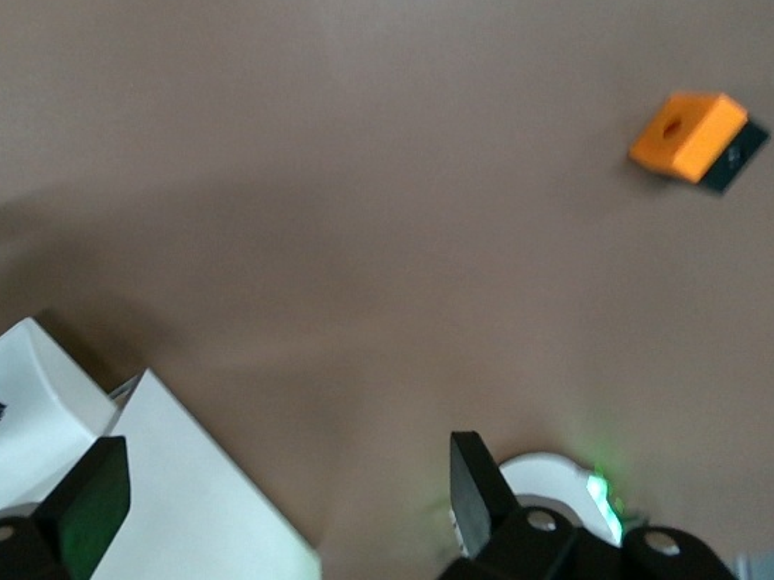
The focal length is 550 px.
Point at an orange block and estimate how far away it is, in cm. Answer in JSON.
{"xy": [691, 136], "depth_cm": 49.9}
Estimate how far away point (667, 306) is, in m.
0.631
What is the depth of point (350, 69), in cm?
54.3
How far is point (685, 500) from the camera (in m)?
0.714
